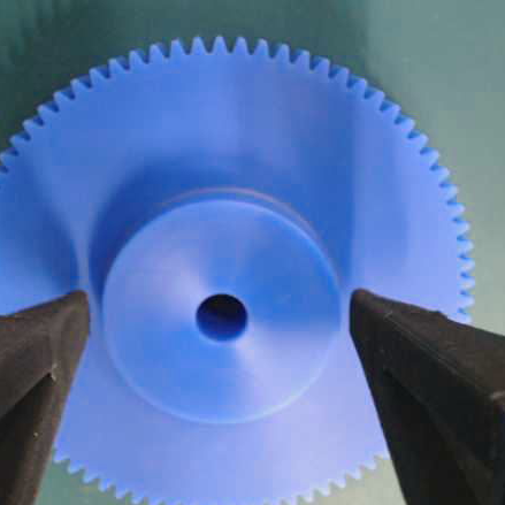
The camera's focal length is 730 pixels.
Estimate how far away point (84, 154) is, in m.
0.164
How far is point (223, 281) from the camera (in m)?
0.167
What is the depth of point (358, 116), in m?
0.166
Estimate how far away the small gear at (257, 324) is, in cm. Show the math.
Physical size ~ 11.6 cm
Edges: (97, 68), (350, 473)
Size in pixels = sqrt((350 - 97)**2 + (473 - 68)**2) = 478 px
Distance from the camera = focal length * physical size / size in pixels = 730 * 11.6 / 478 = 17.7 cm
